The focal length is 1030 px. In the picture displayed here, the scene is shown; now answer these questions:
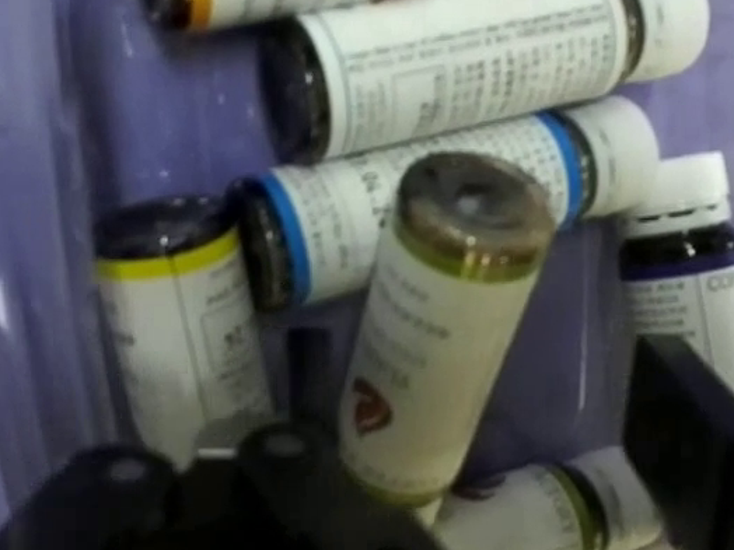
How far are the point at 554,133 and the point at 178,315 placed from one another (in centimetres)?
7.5

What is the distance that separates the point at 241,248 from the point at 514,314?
4.6cm

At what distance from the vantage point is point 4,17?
161mm

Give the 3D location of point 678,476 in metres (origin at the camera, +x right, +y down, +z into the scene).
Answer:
(0.044, 0.029, 0.150)

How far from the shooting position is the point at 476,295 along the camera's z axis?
15.7 cm

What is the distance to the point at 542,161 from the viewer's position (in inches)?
7.26

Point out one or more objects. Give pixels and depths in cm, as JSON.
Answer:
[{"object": "blue-banded bottle", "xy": [371, 209], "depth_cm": 17.2}, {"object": "olive-banded bottle", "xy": [448, 343], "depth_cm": 16.2}]

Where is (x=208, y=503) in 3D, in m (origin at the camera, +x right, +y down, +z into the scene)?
(-0.019, 0.027, 0.120)

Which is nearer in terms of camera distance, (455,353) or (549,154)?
(455,353)

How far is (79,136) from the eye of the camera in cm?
17.1

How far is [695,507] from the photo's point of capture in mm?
144

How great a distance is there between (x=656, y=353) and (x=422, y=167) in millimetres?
46

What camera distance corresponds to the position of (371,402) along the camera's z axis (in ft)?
0.572

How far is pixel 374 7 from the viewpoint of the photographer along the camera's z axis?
16.8cm

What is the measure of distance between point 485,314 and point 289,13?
0.057m

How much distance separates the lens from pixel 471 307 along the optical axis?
15.8 centimetres
